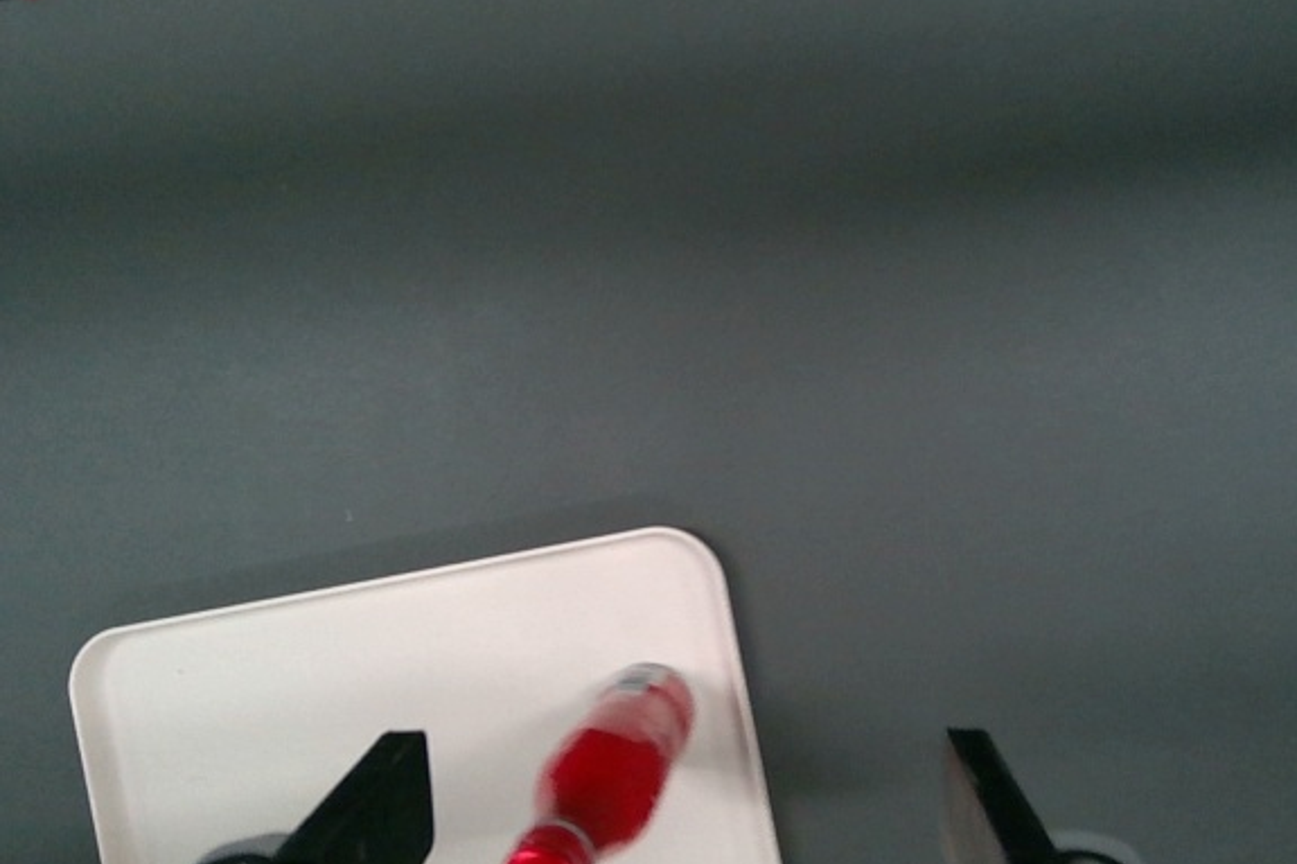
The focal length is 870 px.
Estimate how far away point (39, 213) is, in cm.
47.1
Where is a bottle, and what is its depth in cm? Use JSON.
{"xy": [598, 786], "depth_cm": 30.7}
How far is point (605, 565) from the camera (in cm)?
44.8
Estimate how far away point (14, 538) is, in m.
0.47
